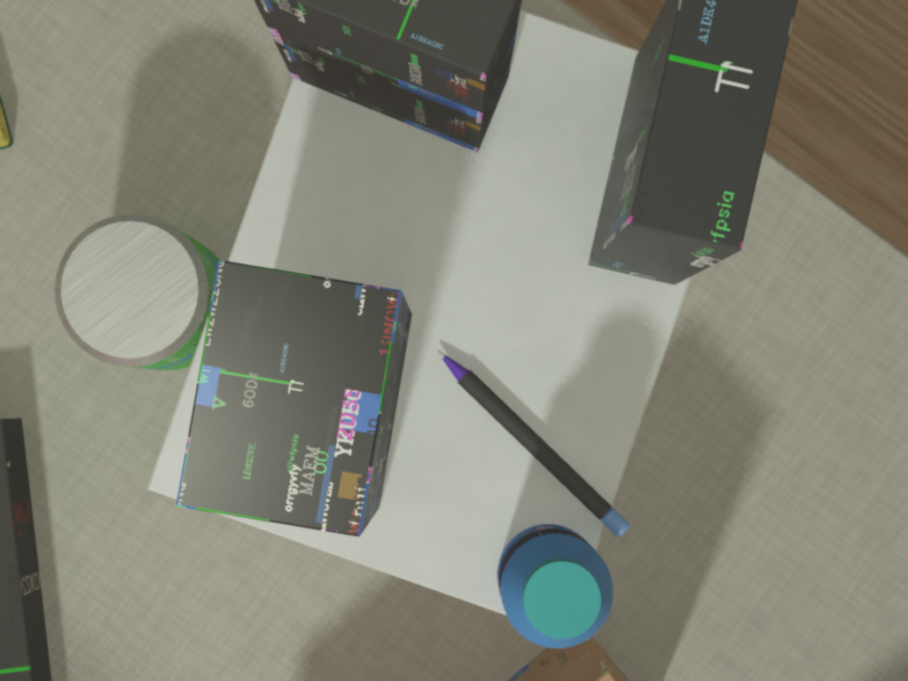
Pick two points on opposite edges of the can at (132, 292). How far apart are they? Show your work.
Physical size ≈ 7.3 cm
Opposite edges: (118, 365), (147, 216)
Apparent size = √((147 - 118)² + (365 - 216)²) = 152 px
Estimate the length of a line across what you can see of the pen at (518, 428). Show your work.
Physical size ≈ 11.5 cm
Opposite edges: (437, 350), (625, 531)
Apparent size = √((625 - 437)² + (531 - 350)²) = 261 px
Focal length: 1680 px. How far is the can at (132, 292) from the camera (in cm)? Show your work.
Distance from the camera = focal length · physical size / apparent size = 1680 · 7.3 / 152 = 80.7 cm
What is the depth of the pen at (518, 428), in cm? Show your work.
Distance from the camera = focal length · physical size / apparent size = 1680 · 11.5 / 261 = 74.0 cm
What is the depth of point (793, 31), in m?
1.67
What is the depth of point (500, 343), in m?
0.75
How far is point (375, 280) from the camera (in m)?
0.75
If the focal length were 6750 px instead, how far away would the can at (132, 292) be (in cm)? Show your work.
Distance from the camera = focal length · physical size / apparent size = 6750 · 7.3 / 152 = 324.2 cm
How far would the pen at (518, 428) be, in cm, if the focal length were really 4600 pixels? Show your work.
Distance from the camera = focal length · physical size / apparent size = 4600 · 11.5 / 261 = 202.7 cm
